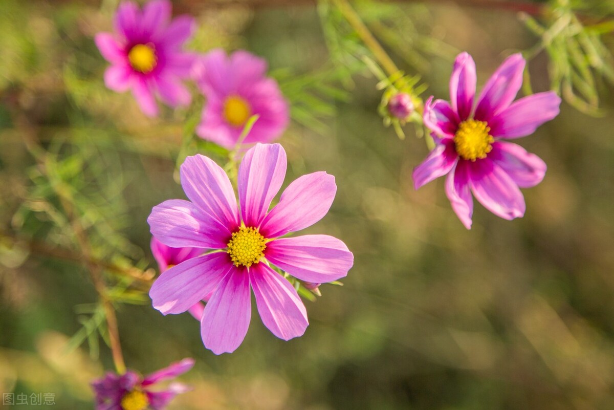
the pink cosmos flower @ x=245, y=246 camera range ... 23.7 centimetres
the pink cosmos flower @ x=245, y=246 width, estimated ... 6.7 centimetres
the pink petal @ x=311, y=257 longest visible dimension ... 2.9 centimetres
